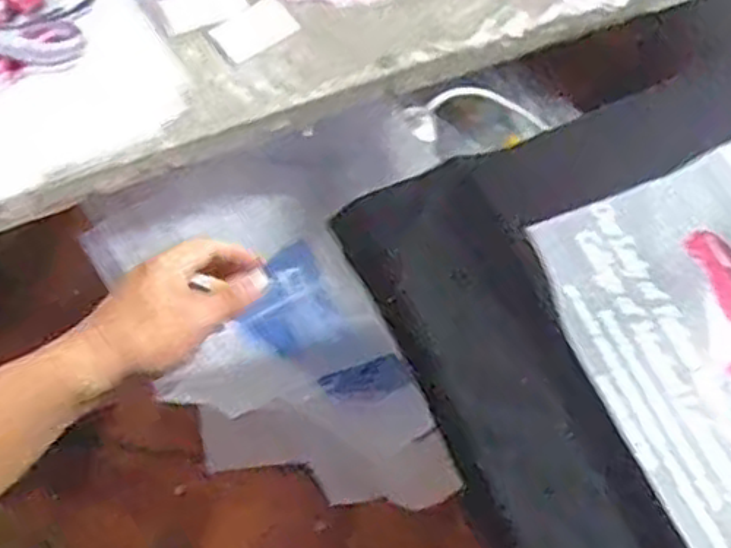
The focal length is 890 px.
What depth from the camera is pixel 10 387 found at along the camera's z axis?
0.507m

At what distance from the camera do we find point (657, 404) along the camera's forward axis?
1.813 feet

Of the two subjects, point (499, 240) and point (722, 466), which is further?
point (499, 240)

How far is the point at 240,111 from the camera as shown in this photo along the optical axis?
32.24 inches

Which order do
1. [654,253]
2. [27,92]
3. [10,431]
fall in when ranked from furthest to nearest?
[27,92] > [654,253] > [10,431]

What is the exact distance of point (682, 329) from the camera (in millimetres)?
577

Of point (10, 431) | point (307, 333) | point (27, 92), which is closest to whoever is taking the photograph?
point (10, 431)

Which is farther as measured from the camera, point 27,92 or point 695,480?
point 27,92

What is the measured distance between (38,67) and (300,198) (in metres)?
0.301

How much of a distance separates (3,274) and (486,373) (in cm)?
65.4

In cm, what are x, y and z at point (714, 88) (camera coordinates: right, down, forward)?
(40.9, -21.8, 103.4)

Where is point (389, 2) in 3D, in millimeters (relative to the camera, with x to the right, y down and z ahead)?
(25, -269, 892)

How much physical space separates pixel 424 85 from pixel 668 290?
0.374 meters

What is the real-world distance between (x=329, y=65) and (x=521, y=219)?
0.324 metres

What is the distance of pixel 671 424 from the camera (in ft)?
1.790

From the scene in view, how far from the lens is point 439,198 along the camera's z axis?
2.085ft

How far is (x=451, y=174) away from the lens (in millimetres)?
643

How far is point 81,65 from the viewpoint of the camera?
860 mm

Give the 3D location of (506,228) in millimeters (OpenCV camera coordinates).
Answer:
(98, -31, 616)

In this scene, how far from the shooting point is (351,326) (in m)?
1.009

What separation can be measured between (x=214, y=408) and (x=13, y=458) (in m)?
0.347

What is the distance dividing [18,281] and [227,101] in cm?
39.2
